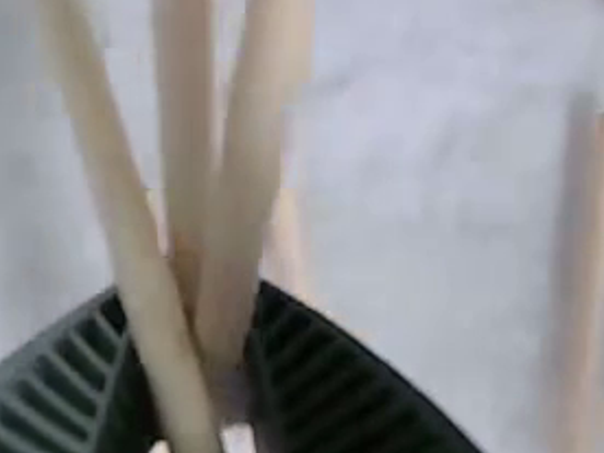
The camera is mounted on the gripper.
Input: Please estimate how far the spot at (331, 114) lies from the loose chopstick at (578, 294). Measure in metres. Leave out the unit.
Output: 0.058
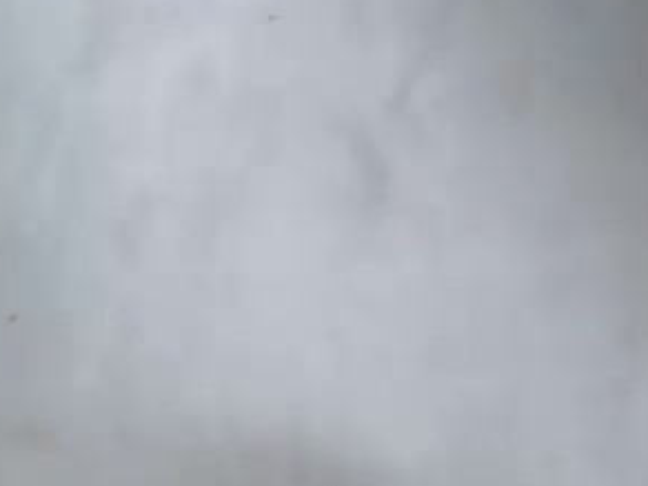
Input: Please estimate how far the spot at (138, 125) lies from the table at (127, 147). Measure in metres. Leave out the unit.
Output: 0.004
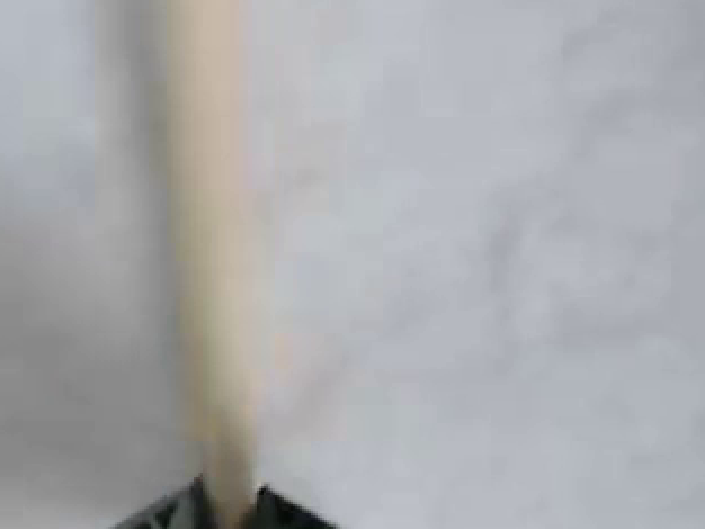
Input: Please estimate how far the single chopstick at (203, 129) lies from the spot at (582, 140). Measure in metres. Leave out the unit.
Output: 0.040
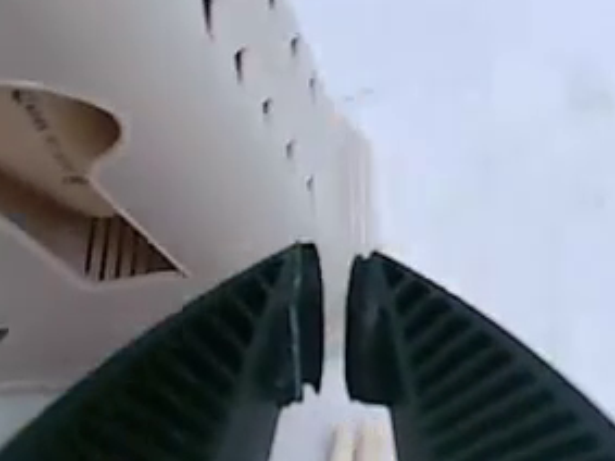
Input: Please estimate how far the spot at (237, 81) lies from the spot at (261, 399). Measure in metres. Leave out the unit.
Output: 0.073
